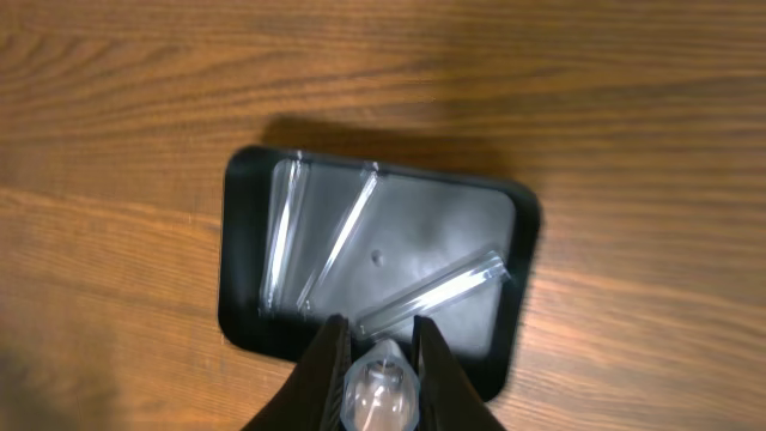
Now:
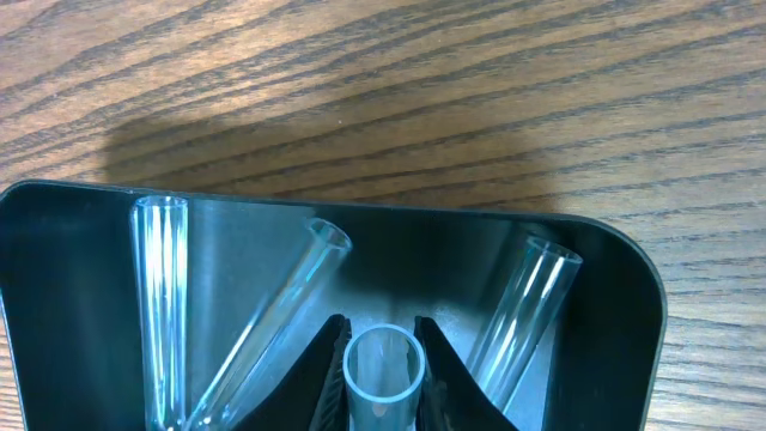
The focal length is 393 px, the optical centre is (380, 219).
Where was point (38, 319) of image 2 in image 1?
[237, 222]
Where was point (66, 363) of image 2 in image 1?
[240, 250]
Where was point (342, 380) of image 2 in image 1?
on the gripper
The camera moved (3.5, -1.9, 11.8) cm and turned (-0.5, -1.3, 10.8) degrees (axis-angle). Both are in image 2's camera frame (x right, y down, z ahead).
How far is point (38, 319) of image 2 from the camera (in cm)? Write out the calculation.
In image 1: (237, 222)
Lens distortion: small
With the camera's turn undone = (237, 222) rotated by (0.5, 1.3, -10.8) degrees = (250, 244)
Shift in x = 250 − 38 = 212 px
Pixels from centre = 250 − 380 = -130 px
Depth = (focal length × move right − pixels from centre × move ahead) ÷ shift = (393 × 3.5 − (-130) × 11.8) ÷ 212 = (1375.5 − (-1534)) ÷ 212 = 2909.5 ÷ 212 = 13.7 cm
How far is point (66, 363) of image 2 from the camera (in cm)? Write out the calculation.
In image 1: (240, 250)
Lens distortion: small
With the camera's turn undone = (240, 250) rotated by (0.5, 1.3, -10.8) degrees = (258, 271)
Shift in x = 258 − 66 = 192 px
Pixels from centre = 258 − 380 = -122 px
Depth = (focal length × move right − pixels from centre × move ahead) ÷ shift = (393 × 3.5 − (-122) × 11.8) ÷ 192 = (1375.5 − (-1439.6)) ÷ 192 = 2815.1 ÷ 192 = 14.7 cm
